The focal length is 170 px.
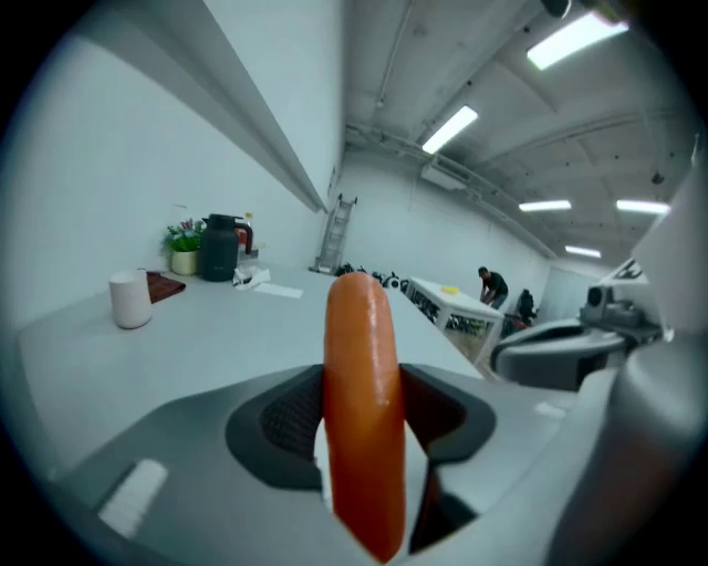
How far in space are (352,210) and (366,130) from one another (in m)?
1.564

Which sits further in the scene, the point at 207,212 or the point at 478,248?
the point at 478,248

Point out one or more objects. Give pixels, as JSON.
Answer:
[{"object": "sausage", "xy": [362, 410]}]

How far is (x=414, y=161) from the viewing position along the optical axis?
324.8 centimetres

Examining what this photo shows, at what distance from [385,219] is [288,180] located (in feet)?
8.665

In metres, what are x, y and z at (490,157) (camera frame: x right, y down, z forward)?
(2.380, -2.247, 2.052)

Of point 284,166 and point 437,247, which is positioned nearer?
point 284,166

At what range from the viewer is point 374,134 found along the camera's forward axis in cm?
245.1

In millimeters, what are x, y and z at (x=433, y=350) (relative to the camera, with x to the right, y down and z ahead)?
(207, 183, 411)

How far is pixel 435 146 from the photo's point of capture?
196.7 centimetres

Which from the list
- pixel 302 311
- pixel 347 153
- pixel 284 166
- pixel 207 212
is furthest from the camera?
pixel 347 153

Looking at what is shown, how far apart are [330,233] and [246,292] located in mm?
3172

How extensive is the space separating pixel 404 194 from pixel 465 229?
1819 mm

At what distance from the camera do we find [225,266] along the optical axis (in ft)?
1.513

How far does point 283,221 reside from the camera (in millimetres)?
1435

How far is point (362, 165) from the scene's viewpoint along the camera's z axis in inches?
126.52

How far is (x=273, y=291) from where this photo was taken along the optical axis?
1.705 feet

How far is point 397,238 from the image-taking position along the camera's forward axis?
3.654m
